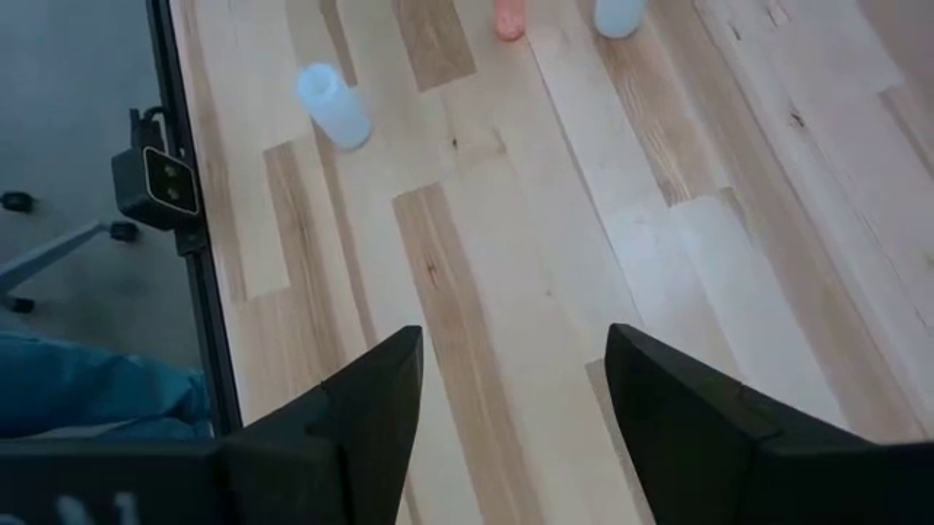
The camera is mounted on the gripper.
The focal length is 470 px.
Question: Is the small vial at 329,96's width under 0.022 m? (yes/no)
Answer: No

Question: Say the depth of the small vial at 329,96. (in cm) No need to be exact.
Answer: 30 cm.

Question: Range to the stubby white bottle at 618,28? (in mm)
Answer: It's roughly 334 mm from the lens.

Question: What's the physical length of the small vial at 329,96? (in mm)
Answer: Maybe 63 mm.

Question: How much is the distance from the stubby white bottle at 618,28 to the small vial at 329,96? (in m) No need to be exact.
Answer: They're about 0.21 m apart.

